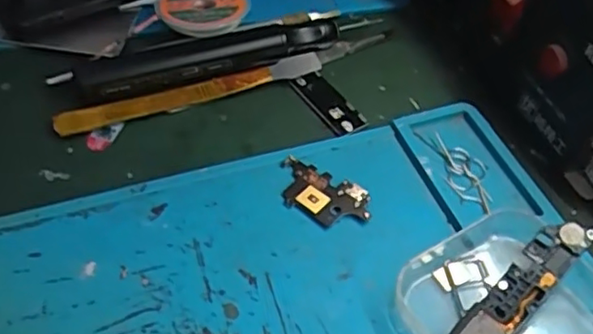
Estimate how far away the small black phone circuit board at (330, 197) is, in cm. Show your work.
Edge pixels: (280, 165), (368, 203)
Actual size: about 3.8 cm
Size in the image = sqrt((368 - 280)^2 + (203 - 165)^2) = 96 px
Focal length: about 620 px
Depth = focal length * actual size / size in the image = 620 * 3.8 / 96 = 24.5 cm
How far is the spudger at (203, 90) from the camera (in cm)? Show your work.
Edge pixels: (52, 127), (323, 62)
Actual size: about 12.6 cm
Size in the image = sqrt((323 - 52)^2 + (127 - 62)^2) = 279 px
Depth = focal length * actual size / size in the image = 620 * 12.6 / 279 = 28.0 cm
